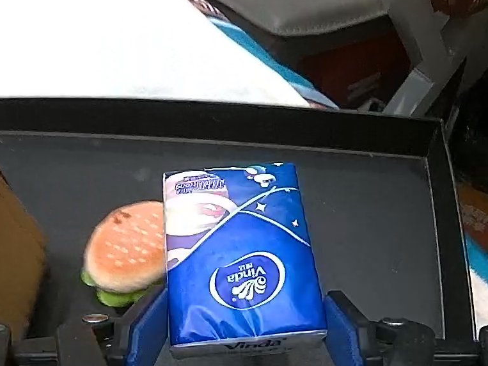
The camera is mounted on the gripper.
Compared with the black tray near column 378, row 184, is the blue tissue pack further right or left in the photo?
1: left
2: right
1
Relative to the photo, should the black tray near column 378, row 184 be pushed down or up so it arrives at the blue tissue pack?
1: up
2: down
2
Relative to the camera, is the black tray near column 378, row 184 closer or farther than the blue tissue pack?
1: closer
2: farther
2
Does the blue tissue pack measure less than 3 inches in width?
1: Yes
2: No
1
